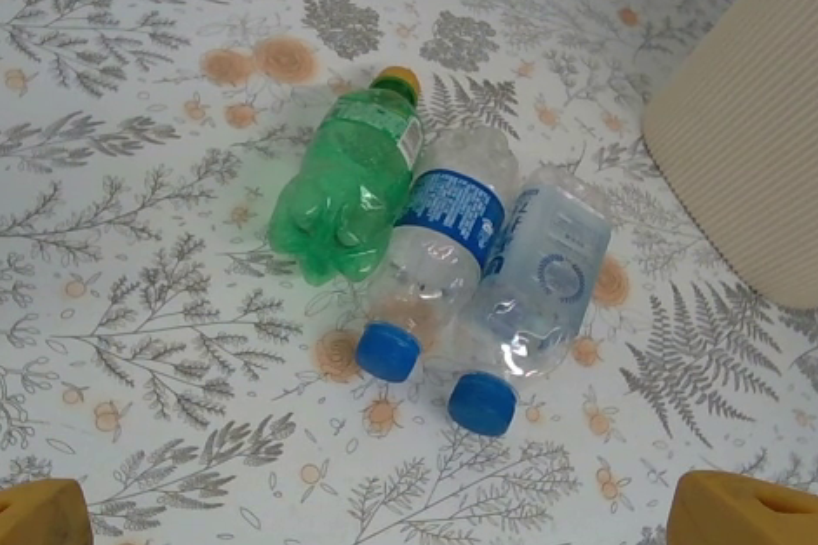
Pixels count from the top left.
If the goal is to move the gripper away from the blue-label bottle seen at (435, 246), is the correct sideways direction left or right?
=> Left
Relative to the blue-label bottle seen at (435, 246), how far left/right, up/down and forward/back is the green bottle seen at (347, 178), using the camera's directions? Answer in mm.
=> 45 mm to the left, 33 mm up, 13 mm back
